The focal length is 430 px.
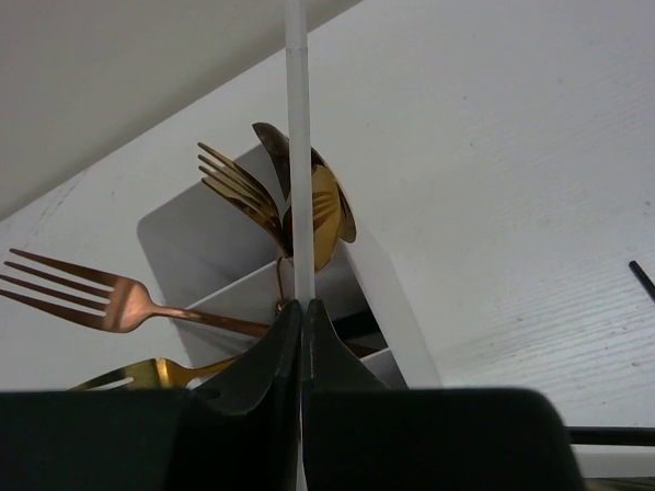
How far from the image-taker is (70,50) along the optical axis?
1.318ft

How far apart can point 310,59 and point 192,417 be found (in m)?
0.416

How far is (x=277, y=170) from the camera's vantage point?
184mm

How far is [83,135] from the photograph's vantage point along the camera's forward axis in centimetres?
48.6

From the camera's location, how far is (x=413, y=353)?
0.226 m

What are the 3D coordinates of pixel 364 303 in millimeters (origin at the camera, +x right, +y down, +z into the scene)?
(20, 32, 242)

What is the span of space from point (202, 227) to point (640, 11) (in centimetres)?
30.9

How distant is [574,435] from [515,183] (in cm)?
14.8

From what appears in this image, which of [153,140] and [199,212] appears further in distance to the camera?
[153,140]

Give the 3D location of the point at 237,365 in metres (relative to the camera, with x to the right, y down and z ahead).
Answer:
(-0.019, 0.025, 0.090)

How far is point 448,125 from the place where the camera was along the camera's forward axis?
1.031ft

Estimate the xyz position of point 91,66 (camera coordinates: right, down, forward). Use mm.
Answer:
(-231, -175, 419)

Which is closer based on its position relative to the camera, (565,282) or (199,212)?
(199,212)

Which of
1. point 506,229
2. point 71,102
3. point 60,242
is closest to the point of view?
point 506,229

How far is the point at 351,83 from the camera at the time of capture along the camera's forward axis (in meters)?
0.372

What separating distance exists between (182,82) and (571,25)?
0.362 meters

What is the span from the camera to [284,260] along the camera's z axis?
0.604 ft

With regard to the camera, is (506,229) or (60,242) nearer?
(506,229)

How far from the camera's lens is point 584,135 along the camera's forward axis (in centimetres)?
26.9

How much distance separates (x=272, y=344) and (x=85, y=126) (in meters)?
0.480

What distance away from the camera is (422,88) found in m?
0.337

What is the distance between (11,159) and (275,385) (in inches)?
21.96

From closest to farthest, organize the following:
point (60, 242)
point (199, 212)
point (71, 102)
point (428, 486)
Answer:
1. point (428, 486)
2. point (199, 212)
3. point (71, 102)
4. point (60, 242)
